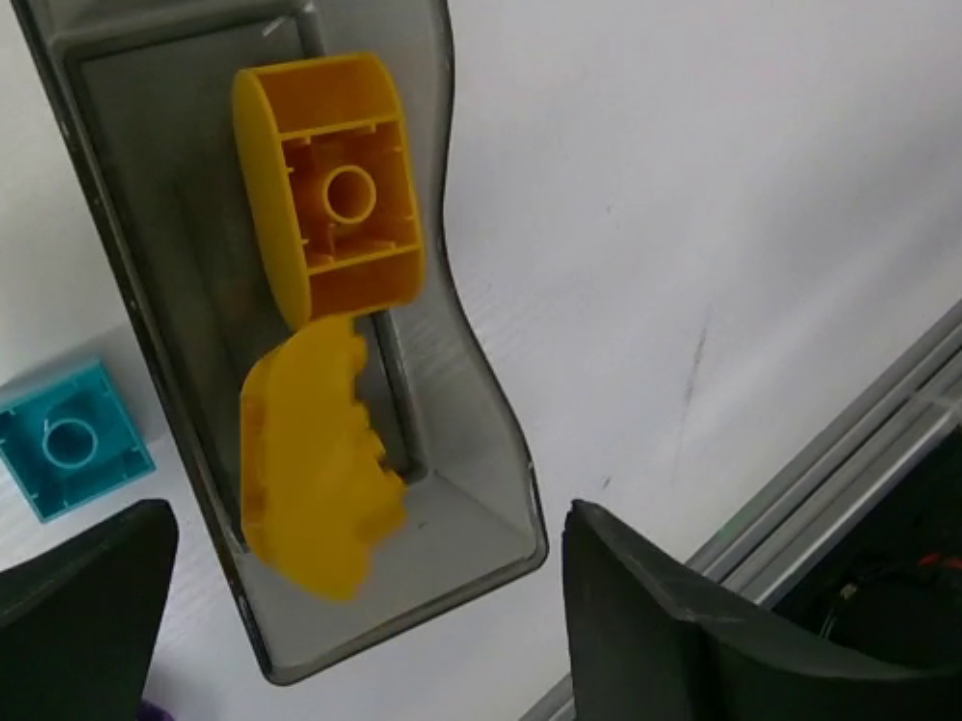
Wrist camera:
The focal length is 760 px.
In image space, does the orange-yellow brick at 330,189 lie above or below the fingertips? In the photo, the orange-yellow brick at 330,189 is above the fingertips.
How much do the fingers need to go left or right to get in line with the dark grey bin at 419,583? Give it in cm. 1.7 cm right or so.
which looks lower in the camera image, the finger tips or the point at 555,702 In the camera image, the point at 555,702 appears lower than the finger tips.
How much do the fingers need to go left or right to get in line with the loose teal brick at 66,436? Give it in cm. 7.3 cm left or so.
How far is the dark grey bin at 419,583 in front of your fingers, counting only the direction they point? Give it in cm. Around 1.5 cm forward.
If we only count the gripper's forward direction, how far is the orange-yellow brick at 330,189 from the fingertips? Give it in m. Still 0.075 m.
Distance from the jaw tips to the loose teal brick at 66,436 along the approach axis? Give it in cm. Something like 3.8 cm.
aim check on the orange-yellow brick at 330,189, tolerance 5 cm yes
